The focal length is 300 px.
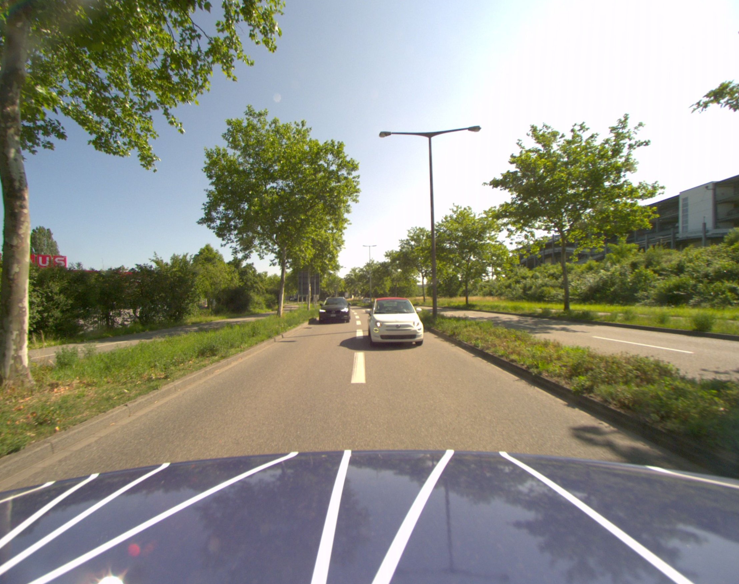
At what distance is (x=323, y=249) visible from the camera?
2972 centimetres

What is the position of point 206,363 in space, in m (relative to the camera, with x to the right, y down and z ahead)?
(-3.99, 1.75, 7.03)

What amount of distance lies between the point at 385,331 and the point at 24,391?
813 cm

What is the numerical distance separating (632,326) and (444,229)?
23599mm

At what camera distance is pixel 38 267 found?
11.6 meters

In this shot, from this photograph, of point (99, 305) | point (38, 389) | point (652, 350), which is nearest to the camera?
point (38, 389)

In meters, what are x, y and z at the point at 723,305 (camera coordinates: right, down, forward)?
(22.25, 0.88, 20.91)

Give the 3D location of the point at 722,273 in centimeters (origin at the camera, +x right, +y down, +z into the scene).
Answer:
(2534, -129, 2393)

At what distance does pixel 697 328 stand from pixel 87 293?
23.0 metres

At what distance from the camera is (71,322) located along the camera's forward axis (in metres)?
11.6

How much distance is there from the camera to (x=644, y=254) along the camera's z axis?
3384 centimetres

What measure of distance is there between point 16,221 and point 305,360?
590cm

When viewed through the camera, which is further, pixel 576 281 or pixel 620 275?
pixel 576 281

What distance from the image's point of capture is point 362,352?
350 inches

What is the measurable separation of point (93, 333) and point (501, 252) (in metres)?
33.6

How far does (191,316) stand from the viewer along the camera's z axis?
21753mm

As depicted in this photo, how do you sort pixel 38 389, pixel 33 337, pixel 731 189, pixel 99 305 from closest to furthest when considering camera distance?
pixel 38 389 → pixel 33 337 → pixel 99 305 → pixel 731 189

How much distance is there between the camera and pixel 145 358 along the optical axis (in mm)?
7173

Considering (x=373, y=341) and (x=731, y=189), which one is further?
(x=731, y=189)

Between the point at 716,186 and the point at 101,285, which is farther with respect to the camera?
the point at 716,186

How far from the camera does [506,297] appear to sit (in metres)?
54.4

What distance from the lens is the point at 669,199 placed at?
71295 mm

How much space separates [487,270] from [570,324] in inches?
770
